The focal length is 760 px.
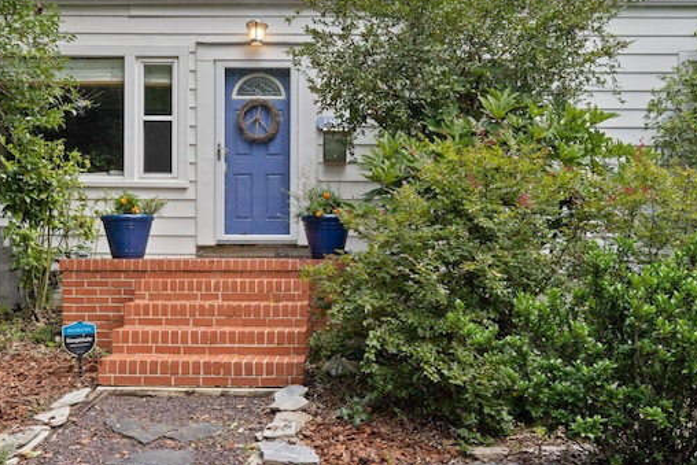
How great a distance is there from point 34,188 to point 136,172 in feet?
4.57

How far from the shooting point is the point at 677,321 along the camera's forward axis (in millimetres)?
3063

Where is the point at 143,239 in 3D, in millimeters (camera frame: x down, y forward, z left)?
(41, 6035, 1629)

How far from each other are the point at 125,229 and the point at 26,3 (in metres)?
2.08

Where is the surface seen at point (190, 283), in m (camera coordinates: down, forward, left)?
(0.37, 5.79, 1.20)

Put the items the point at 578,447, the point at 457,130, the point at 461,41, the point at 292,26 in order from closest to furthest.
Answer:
the point at 578,447 < the point at 457,130 < the point at 461,41 < the point at 292,26

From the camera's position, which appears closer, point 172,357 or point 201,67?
point 172,357

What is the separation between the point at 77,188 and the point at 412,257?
12.2ft

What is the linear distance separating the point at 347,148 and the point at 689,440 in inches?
170

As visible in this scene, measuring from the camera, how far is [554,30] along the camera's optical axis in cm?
616

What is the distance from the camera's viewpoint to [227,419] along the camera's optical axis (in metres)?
4.54

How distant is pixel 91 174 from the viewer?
7699mm

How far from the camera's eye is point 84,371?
5.34 m

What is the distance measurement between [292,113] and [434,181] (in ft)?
11.4

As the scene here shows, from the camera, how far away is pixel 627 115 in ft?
25.1

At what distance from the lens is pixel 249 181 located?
306 inches

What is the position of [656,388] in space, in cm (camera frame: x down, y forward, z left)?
(64, 318, -128)

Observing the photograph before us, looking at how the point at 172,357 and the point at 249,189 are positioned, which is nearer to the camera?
the point at 172,357

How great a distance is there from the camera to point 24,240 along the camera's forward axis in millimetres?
6487

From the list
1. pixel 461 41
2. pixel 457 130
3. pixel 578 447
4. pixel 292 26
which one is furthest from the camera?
pixel 292 26

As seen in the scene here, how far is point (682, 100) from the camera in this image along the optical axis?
7098 millimetres

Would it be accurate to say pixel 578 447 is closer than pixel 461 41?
Yes

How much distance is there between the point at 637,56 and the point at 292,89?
3.54m
